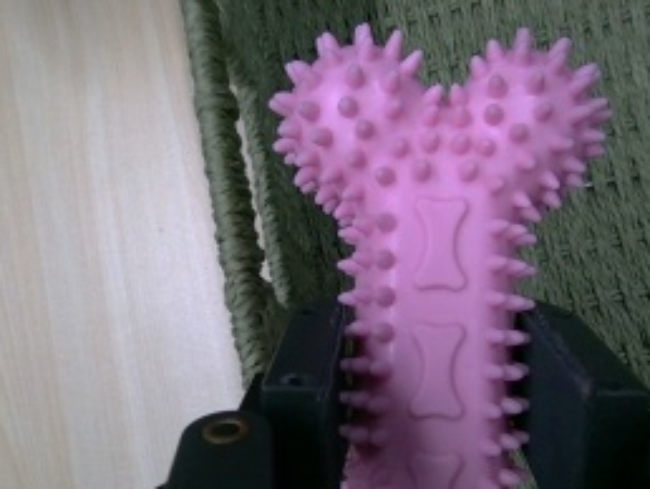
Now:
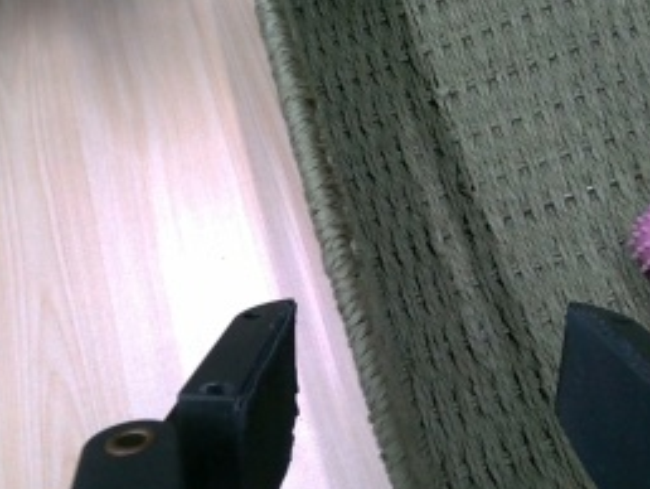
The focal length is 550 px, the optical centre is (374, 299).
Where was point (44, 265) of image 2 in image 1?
out of view
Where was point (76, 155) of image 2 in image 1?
[9, 99]
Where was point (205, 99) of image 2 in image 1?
[151, 52]
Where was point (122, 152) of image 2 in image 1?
[58, 102]
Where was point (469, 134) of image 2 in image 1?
hidden
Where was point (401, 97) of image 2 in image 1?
hidden
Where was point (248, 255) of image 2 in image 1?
[186, 230]
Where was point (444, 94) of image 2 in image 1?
hidden
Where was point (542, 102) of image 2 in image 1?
hidden
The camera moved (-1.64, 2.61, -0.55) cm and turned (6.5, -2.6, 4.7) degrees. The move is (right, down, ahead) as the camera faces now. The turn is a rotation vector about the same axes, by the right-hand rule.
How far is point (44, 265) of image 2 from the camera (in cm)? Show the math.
Match in image 1: out of view, so can't triangulate
Depth ≈ 29.6 cm
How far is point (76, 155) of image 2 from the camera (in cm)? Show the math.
Match in image 1: (9, 99)
Lens distortion: small
Corrected for the turn = (9, 99) rotated by (-6.5, 2.6, -4.7) degrees = (42, 199)
Shift in y = 199 - 155 = 44 px
Pixels from centre = 199 - 299 = -100 px
Depth = (focal length * move down - pixels from centre * move ahead) / shift = (550 * 2.61 - (-100) * (-0.55)) / 44 = (1435.5 - 55) / 44 = 1380.5 / 44 = 31.4 cm
